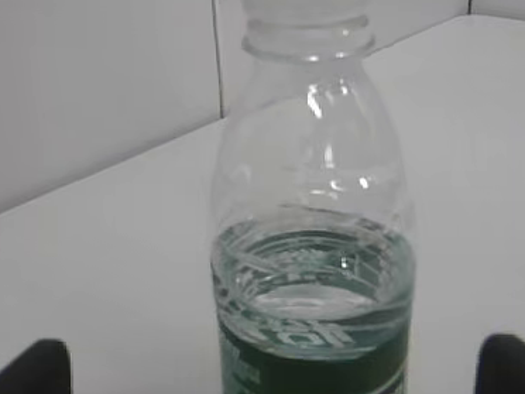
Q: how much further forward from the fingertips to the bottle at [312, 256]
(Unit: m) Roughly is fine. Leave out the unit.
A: 0.07
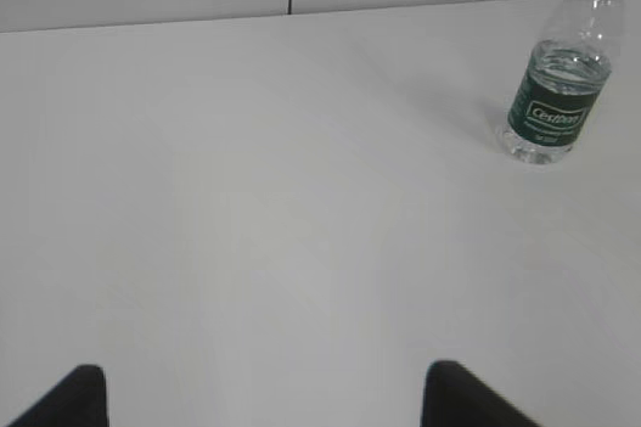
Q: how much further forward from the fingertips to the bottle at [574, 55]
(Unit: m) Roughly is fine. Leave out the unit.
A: 0.38
